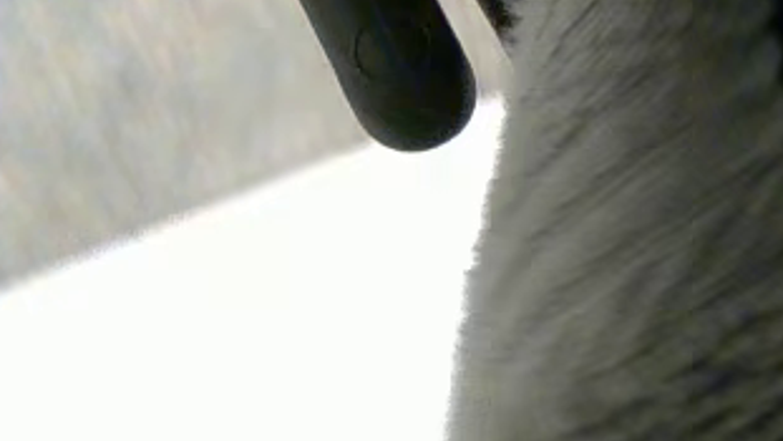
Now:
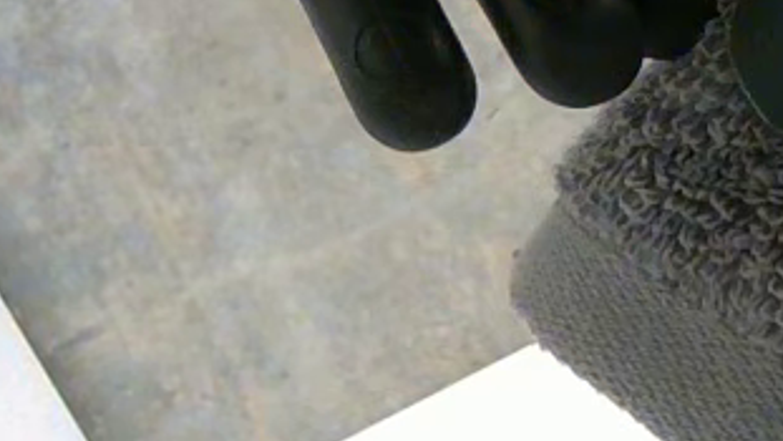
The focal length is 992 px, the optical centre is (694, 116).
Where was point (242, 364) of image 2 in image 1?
out of view
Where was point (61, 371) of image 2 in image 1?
out of view
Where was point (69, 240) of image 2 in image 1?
out of view
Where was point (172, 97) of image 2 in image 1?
out of view
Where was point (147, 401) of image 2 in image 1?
out of view
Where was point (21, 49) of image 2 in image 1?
out of view
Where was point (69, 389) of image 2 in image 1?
out of view
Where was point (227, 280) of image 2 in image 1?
out of view
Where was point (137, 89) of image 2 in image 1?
out of view
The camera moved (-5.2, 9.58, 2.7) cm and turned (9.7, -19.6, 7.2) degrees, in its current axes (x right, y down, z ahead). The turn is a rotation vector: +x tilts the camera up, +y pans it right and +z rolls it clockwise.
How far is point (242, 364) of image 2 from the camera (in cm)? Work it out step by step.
Same point in image 1: out of view, so can't triangulate
Estimated depth ≈ 63.6 cm
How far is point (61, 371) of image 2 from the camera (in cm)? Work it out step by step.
Same point in image 1: out of view, so can't triangulate
Estimated depth ≈ 61.4 cm
